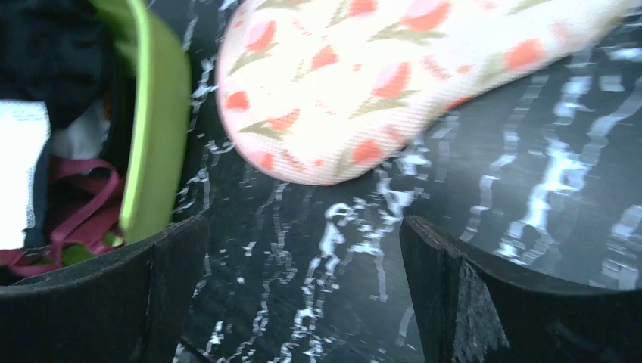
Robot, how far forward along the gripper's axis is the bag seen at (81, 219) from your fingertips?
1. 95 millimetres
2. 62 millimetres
2. 62 millimetres

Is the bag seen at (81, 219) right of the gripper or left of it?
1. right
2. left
2. left

